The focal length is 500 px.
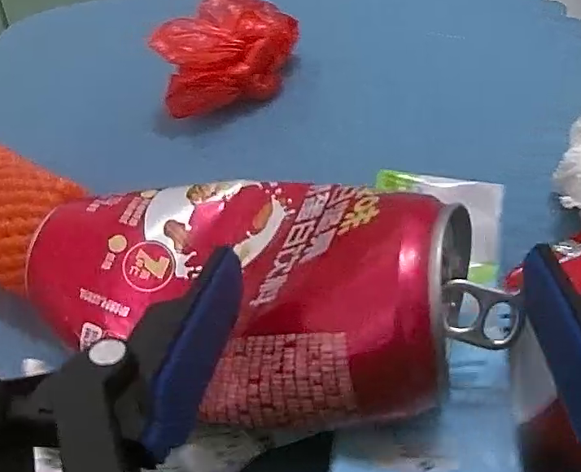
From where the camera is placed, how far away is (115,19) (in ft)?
1.399

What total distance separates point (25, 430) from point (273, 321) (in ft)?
0.195

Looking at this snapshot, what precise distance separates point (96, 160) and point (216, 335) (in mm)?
212

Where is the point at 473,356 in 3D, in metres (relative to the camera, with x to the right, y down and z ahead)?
(0.049, 0.035, 0.130)

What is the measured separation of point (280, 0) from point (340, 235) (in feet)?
1.174

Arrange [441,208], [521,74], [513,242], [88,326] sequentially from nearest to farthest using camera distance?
1. [441,208]
2. [88,326]
3. [513,242]
4. [521,74]

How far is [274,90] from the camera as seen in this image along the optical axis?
296mm

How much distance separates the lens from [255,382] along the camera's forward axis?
0.110m

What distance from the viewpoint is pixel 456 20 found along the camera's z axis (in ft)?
1.093

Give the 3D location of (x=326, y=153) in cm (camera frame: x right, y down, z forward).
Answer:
(1.8, -4.2, 25.2)

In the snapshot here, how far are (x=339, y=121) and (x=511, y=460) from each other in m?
0.204

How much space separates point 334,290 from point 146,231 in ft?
0.192

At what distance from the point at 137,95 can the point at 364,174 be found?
177mm

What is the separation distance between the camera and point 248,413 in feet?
0.369

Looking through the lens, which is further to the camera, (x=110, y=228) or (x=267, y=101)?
(x=267, y=101)

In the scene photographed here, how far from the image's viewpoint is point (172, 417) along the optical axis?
0.078 meters

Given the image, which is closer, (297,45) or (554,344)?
(554,344)

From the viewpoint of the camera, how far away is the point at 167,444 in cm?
7.5

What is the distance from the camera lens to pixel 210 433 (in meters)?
0.123

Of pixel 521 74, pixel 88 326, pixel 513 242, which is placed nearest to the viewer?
pixel 88 326

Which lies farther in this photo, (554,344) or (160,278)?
(160,278)

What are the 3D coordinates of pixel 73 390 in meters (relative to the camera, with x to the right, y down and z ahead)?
(-0.035, 0.026, 0.072)

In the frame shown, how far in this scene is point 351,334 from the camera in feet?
0.335
